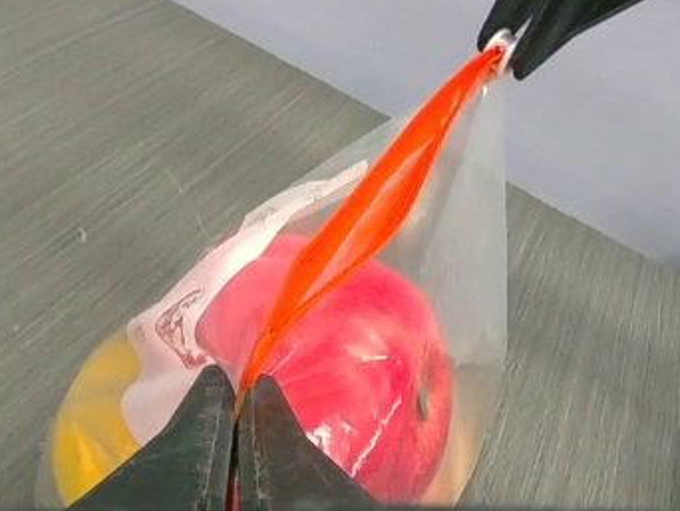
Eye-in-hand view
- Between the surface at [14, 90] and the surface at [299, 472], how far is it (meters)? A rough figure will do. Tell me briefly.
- distance from the surface at [299, 472] to the surface at [14, 90] is roughly 0.55 m
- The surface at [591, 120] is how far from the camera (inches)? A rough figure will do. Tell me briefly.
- The range from the camera to the surface at [591, 120] is 29 in.
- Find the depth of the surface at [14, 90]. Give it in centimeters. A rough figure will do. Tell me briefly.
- In camera coordinates, the surface at [14, 90] has a depth of 56 cm.
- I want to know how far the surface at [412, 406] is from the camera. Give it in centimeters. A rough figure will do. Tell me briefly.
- Seen from the camera, the surface at [412, 406] lies at a depth of 19 cm.
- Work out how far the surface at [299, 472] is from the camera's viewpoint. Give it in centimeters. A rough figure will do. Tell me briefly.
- The camera is separated from the surface at [299, 472] by 9 cm.
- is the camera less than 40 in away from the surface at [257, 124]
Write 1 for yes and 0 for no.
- 1
